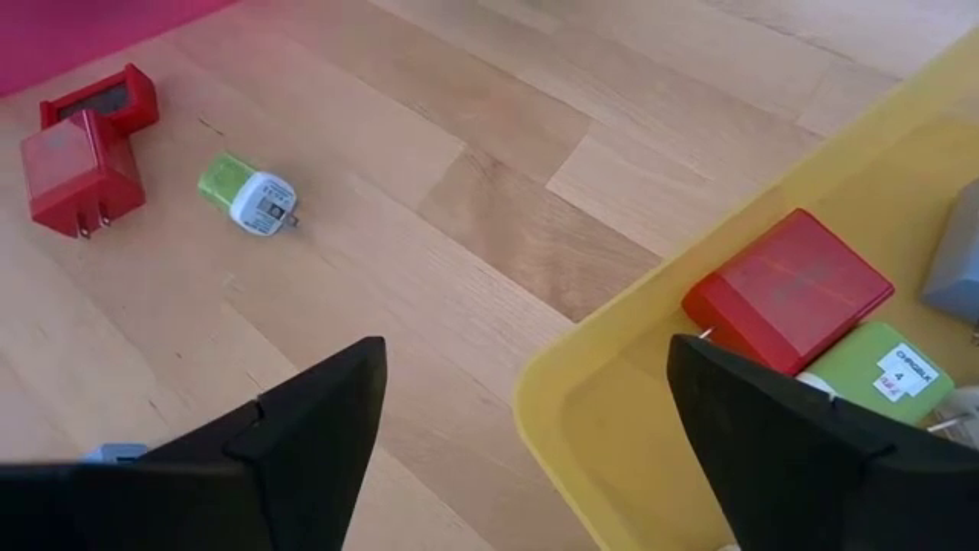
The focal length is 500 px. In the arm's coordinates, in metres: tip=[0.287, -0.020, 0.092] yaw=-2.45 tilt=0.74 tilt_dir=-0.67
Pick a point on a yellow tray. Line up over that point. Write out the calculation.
Yellow tray: pixel (614, 381)
Where the gripper would land: (562, 409)
Error right in the image: about 0.022 m
Error up in the image: about 0.011 m
Image right, in the arm's axes = (cos(yaw), sin(yaw)) = (cos(-2.45), sin(-2.45)) = (-0.770, -0.638)
Image up, in the arm's axes = (-sin(yaw), cos(yaw)) = (0.638, -0.770)
Move = error right * image right + error up * image up = 0.022 * (-0.770, -0.638) + 0.011 * (0.638, -0.770) = (-0.010, -0.023) m
Goal = tip + move = (0.287, -0.020) + (-0.010, -0.023) = (0.277, -0.043) m
Length of the move = sqrt((-0.010)^2 + (-0.023)^2) = 0.025 m
Lined up already (within 0.02 m)? 0.025 >= 0.02, so no
